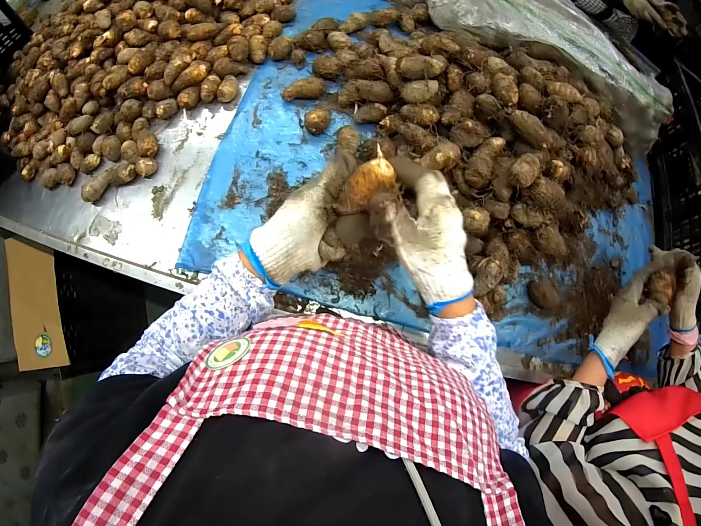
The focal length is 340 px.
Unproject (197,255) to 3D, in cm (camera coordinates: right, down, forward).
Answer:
(-24.0, -1.4, 49.5)

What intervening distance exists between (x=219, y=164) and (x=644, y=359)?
3.224 feet

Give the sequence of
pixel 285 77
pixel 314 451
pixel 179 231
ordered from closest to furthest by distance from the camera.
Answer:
pixel 314 451 → pixel 179 231 → pixel 285 77

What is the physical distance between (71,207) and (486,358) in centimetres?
73.7

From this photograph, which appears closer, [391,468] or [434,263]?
[391,468]

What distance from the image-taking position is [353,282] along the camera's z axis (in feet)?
1.643

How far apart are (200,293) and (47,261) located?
0.746 m

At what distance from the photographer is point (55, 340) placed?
0.633 m

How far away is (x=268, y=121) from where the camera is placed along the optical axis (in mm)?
541

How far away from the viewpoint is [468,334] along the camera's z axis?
0.320m

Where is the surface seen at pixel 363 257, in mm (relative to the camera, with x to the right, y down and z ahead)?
(19, -8, 504)

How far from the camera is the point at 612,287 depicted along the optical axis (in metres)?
0.534

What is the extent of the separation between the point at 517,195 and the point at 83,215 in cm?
74.1

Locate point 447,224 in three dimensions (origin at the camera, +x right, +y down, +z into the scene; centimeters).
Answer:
(9.3, -3.7, 31.4)

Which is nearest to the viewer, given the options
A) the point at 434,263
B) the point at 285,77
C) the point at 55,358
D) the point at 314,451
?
the point at 314,451

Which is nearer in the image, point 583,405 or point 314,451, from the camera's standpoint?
point 314,451

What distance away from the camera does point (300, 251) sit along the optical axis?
336 millimetres

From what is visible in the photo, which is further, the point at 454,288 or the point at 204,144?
the point at 204,144

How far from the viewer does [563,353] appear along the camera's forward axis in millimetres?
518

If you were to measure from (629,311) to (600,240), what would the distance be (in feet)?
0.948

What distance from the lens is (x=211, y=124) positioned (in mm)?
534

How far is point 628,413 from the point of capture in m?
0.296

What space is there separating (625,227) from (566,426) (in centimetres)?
50.0
